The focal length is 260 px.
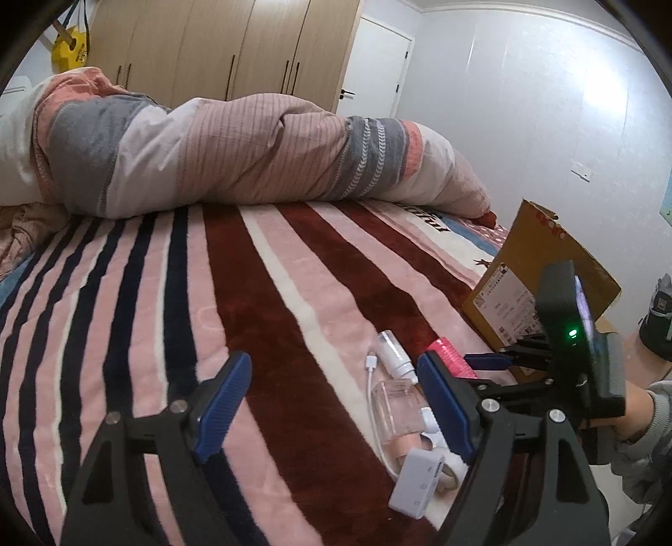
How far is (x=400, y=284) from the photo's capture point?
1.137ft

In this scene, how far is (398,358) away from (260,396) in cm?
13.1

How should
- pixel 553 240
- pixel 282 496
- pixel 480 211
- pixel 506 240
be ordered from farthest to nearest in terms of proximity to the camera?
pixel 480 211
pixel 506 240
pixel 553 240
pixel 282 496

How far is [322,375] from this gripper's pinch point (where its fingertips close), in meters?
0.103

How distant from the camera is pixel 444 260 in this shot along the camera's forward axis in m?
0.453

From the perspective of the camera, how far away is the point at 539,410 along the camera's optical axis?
0.409ft

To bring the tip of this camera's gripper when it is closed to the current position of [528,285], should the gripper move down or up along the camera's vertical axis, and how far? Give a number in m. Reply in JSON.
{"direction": "up", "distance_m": 0.033}

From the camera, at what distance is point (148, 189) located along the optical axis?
1.064 feet

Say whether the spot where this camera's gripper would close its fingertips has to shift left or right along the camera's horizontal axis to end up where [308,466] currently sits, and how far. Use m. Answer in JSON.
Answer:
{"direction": "left", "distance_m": 0.020}

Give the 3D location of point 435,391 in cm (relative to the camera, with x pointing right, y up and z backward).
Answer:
(4.2, -4.5, -9.5)

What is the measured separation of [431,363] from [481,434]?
0.148 ft

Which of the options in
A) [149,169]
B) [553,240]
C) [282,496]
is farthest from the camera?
[149,169]

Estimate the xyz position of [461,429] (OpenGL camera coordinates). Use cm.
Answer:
(4.1, -4.7, -6.7)

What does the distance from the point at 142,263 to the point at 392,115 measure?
315.8 cm

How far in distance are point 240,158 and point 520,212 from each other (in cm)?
43.0

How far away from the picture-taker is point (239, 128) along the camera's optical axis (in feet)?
1.184

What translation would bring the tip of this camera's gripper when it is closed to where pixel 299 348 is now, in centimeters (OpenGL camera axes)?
(-3.4, -2.7, -10.9)

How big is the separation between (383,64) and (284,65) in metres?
1.403

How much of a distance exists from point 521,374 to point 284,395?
10.90 inches

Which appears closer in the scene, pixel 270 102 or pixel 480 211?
pixel 270 102

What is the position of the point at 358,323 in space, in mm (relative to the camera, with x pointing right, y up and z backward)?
(26, -43, -278)

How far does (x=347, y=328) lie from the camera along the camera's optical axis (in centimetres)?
27.1

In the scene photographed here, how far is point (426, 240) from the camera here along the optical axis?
1.675ft

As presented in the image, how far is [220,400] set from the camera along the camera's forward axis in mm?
79

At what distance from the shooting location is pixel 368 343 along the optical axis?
260 mm

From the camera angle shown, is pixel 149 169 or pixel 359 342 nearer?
pixel 359 342
